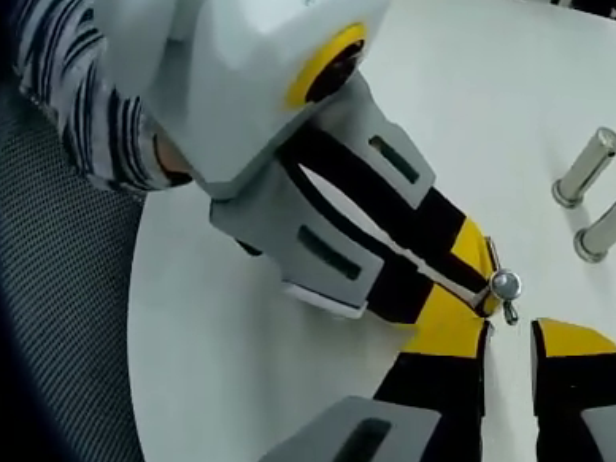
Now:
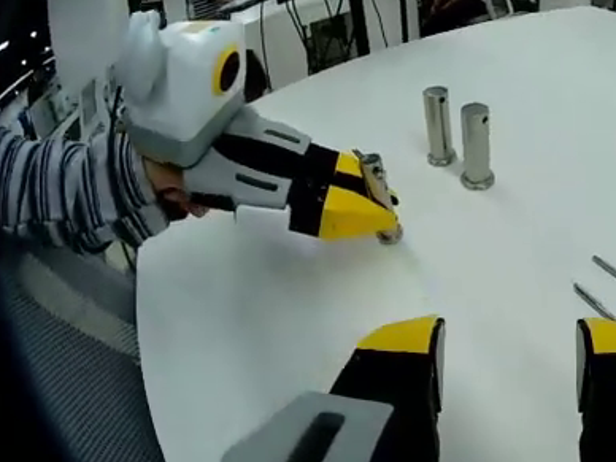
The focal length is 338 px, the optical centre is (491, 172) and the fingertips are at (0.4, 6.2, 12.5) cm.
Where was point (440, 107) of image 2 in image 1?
[604, 158]
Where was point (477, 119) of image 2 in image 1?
out of view
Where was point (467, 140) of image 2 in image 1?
[611, 213]
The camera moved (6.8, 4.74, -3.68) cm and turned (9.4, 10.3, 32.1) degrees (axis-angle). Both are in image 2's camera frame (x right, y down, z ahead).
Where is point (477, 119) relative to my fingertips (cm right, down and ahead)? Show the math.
In image 1: out of view, so can't triangulate
Depth by eye ≈ 22.5 cm
Right of the camera = (x - centre x) · depth / focal length = (477 - 491) · 22.5 / 338 = -0.9 cm
Down from the camera = (y - centre y) · depth / focal length = (119 - 172) · 22.5 / 338 = -3.5 cm
Offset = (right, down, depth) - fingertips = (-0.9, -3.5, 22.5) - (0.4, 6.2, 12.5) = (-1.3, -9.7, 10.0) cm
If I closed now, would that point be between the fingertips? no
